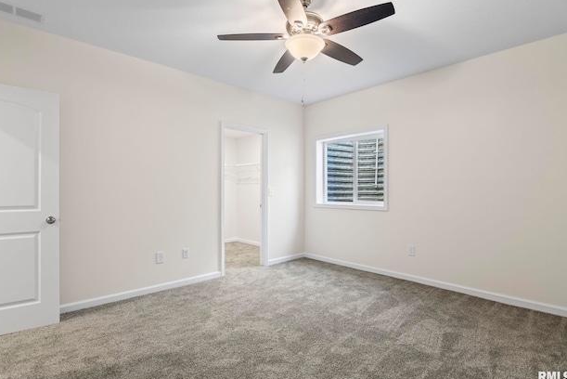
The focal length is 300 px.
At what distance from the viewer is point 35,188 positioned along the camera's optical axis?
2.64 m

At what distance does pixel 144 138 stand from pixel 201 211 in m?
1.11

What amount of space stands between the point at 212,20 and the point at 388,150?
2717mm

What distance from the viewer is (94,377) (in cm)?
192

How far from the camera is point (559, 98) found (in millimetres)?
2824

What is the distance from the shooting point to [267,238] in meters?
4.69

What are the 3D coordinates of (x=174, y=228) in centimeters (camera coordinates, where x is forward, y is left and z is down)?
(366, 132, 48)

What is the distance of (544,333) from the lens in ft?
8.10

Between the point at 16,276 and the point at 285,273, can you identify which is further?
the point at 285,273

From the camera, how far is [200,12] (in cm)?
247

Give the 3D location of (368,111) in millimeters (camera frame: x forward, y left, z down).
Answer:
(4318, -1227, -1114)

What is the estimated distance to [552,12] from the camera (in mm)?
2441

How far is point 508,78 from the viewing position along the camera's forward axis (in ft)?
10.2

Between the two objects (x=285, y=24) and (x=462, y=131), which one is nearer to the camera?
(x=285, y=24)

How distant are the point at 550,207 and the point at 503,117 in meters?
1.00

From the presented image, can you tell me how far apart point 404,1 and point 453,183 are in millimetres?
2113

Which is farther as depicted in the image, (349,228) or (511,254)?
(349,228)

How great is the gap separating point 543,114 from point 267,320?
3289 mm

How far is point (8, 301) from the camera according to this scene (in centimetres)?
251

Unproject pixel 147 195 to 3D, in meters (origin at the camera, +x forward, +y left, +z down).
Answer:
(3.44, 1.55, 0.07)

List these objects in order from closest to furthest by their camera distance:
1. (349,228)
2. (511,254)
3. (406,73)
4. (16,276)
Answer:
(16,276), (511,254), (406,73), (349,228)

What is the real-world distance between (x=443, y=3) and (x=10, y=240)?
3.97 metres

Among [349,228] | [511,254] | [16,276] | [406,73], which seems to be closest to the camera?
[16,276]
